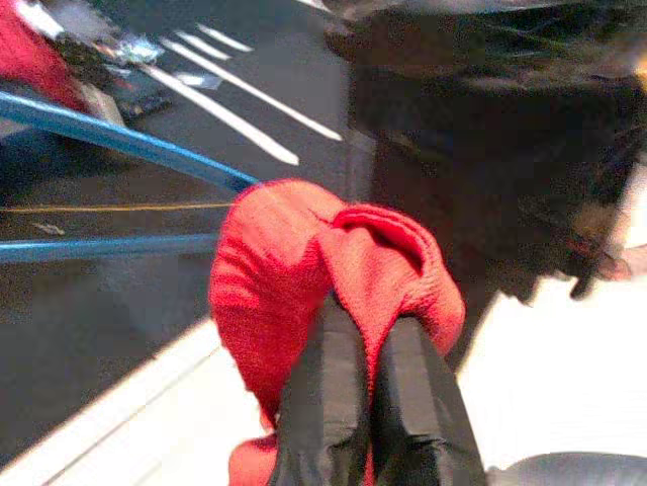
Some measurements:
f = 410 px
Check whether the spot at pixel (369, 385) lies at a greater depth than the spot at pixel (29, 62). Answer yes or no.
no

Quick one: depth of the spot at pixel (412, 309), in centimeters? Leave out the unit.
7.8

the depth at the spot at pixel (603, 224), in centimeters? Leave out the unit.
40.6

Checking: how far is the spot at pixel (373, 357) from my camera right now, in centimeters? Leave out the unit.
7.1

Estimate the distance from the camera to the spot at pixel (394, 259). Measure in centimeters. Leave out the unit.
8.9

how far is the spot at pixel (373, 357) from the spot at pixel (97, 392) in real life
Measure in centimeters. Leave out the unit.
94.1

